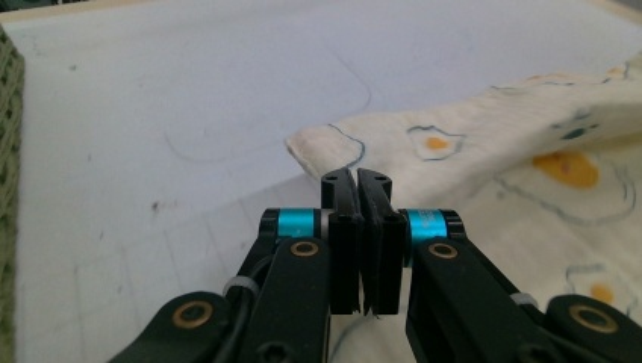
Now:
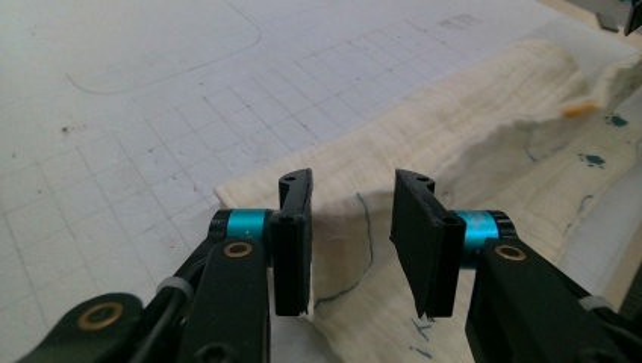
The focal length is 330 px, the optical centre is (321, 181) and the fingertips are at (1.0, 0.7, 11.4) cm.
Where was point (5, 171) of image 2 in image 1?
[89, 257]
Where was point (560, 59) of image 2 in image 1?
out of view
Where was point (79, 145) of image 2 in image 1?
[167, 229]
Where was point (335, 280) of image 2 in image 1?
out of view
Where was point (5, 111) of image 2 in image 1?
[102, 177]
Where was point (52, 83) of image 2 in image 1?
[150, 145]
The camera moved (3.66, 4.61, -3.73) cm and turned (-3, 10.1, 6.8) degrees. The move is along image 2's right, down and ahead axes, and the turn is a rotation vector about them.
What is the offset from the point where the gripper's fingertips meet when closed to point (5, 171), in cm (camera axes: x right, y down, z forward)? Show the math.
Same point in image 1: (89, 257)
Lens distortion: small
With the camera's turn undone = (89, 257) rotated by (3, -10.1, -6.8) degrees = (5, 284)
Disparity in y = 284 - 171 = 113 px
Pixels from centre = 284 - 181 = 103 px
Depth = (focal length * move down - pixels from centre * move ahead) / disparity = (330 * 4.61 - 103 * (-3.73)) / 113 = (1521.3 - (-384.19)) / 113 = 1905.49 / 113 = 16.9 cm
Right of the camera = (x - centre x) * depth / focal length = (5 - 321) * 16.9 / 330 = -16.2 cm
Down from the camera = (y - centre y) * depth / focal length = (171 - 181) * 16.9 / 330 = -0.5 cm
From the fingertips = (right, down, depth) - fingertips = (-16.2, -0.5, 16.9) - (1.0, 0.7, 11.4) = (-17.2, -1.2, 5.5) cm
Between the fingers? no
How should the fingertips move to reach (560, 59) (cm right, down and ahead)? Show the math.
Same point in image 1: out of view, so can't triangulate
Depth ≈ 26.3 cm
Right of the camera ≈ 19.4 cm
Down from the camera ≈ -9.9 cm
From the fingertips = (right, down, depth) - fingertips = (19.4, -9.9, 26.3) - (1.0, 0.7, 11.4) = (18.4, -10.6, 14.9) cm
Between the fingers? no
